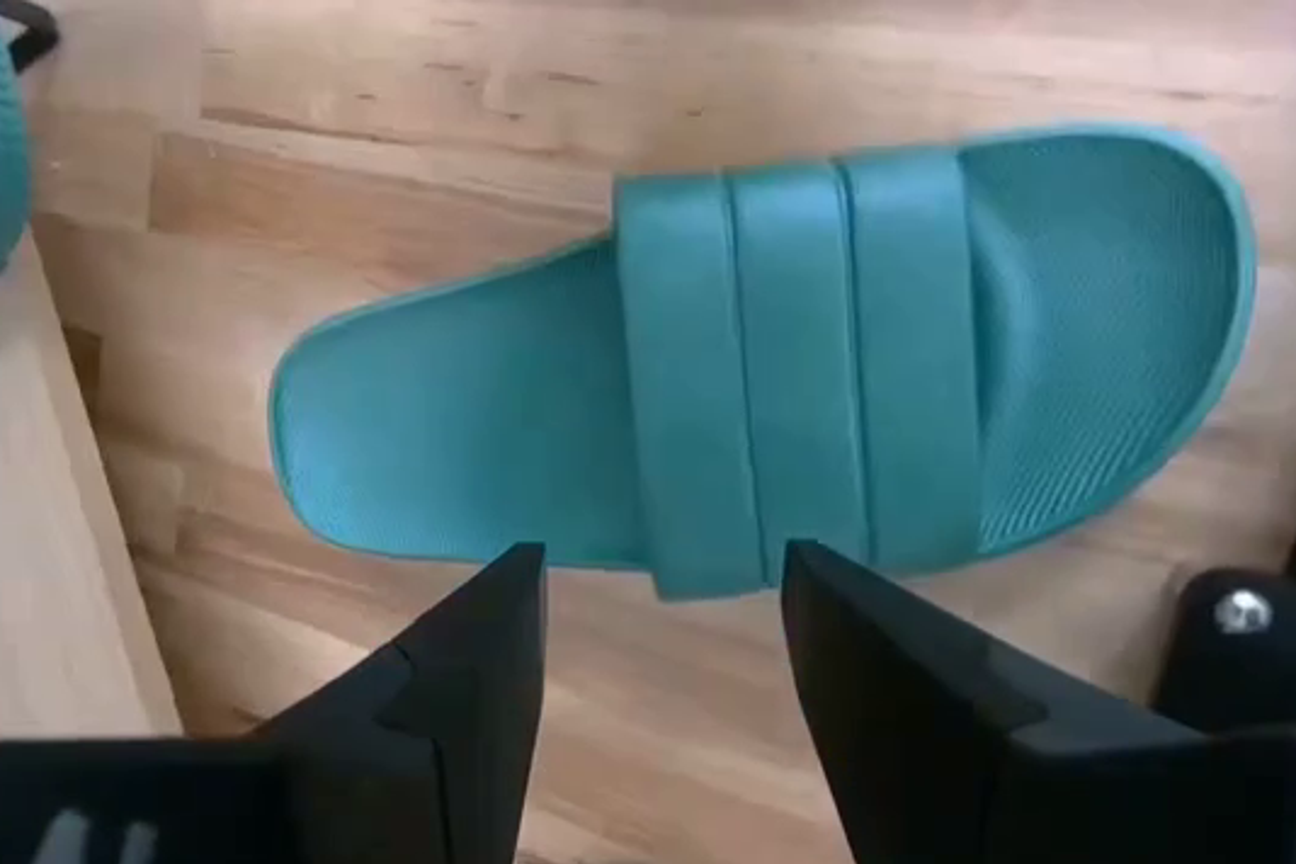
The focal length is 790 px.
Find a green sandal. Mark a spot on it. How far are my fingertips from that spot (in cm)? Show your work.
Where the fingertips would meet: at (675, 574), depth ≈ 10.9 cm
Green sandal: at (780, 365), depth ≈ 16.9 cm
Forward = object depth − fingertip depth = 16.9 − 10.9 = 6.0 cm
Right of the fingertips ≈ 2.8 cm
Down from the fingertips ≈ -3.5 cm
Distance = √(forward² + right² + down²) = √(6.0² + 2.8² + (-3.5)²) = 7.5 cm
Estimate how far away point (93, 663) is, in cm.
27.2
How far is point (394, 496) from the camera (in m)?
0.248
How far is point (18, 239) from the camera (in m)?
0.255
